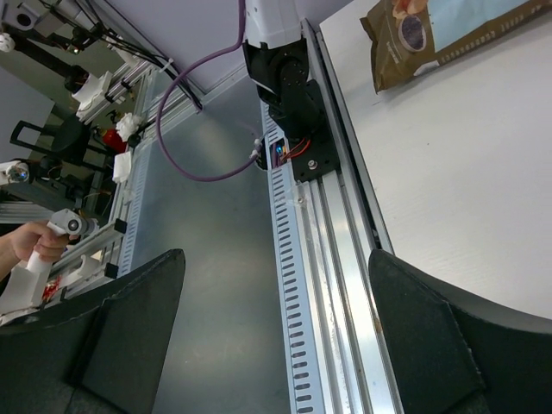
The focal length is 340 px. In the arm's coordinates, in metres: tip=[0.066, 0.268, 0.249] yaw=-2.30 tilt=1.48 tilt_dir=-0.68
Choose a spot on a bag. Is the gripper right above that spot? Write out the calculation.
Bag: at (417, 34)
Where the gripper would land: (418, 350)
Error right in the picture ~ 0.097 m
Error up in the picture ~ 0.335 m
Picture right, in the arm's axes = (cos(yaw), sin(yaw)) = (cos(-2.30), sin(-2.30)) = (-0.666, -0.746)
Picture up, in the arm's axes = (-sin(yaw), cos(yaw)) = (0.746, -0.666)
Move = error right * picture right + error up * picture up = 0.097 * (-0.666, -0.746) + 0.335 * (0.746, -0.666) = (0.185, -0.295) m
New position = tip + move = (0.066, 0.268) + (0.185, -0.295) = (0.251, -0.027) m
Length of the move = sqrt(0.185**2 + (-0.295)**2) = 0.348 m
Lined up (within 0.02 m)? 0.348 >= 0.02, so no
